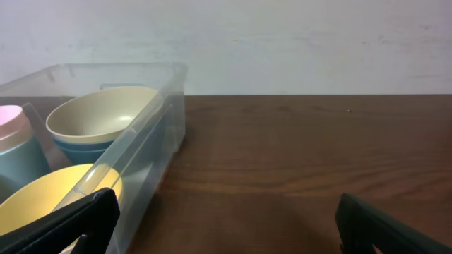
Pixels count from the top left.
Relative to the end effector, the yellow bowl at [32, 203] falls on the left.
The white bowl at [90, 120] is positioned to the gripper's left.
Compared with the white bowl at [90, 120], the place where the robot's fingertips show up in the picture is lower.
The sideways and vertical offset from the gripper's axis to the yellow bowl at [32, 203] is 21.2 cm left and 11.1 cm down.
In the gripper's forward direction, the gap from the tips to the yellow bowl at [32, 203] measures 11.9 cm.
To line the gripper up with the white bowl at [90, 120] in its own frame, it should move 23.7 cm left and 8.6 cm down.
